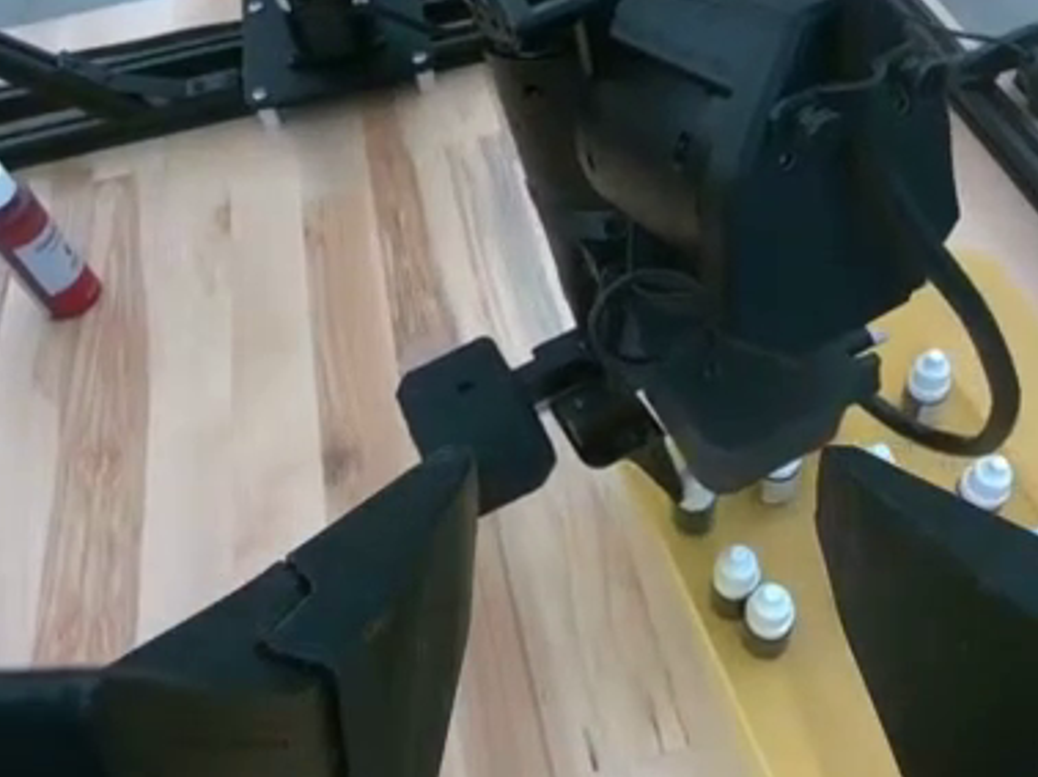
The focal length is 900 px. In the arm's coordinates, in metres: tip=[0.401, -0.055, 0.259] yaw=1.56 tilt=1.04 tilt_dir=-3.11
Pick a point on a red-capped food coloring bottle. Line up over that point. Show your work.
Red-capped food coloring bottle: pixel (1, 210)
Going straight down, the gripper lands: below the picture
Error right in the picture ≈ -0.305 m
Error up in the picture ≈ 0.270 m
Picture right, in the arm's axes = (cos(yaw), sin(yaw)) = (cos(1.56), sin(1.56)) = (0.011, 1.000)
Picture up, in the arm's axes = (-sin(yaw), cos(yaw)) = (-1.000, 0.011)
Move = error right × picture right + error up × picture up = -0.305 × (0.011, 1.000) + 0.270 × (-1.000, 0.011) = (-0.273, -0.302) m
New position = tip + move = (0.401, -0.055) + (-0.273, -0.302) = (0.128, -0.357) m
Length of the move = √((-0.273)² + (-0.302)²) = 0.407 m
Lined up to begin with (within 0.02 m)? 0.407 ≥ 0.02, so no
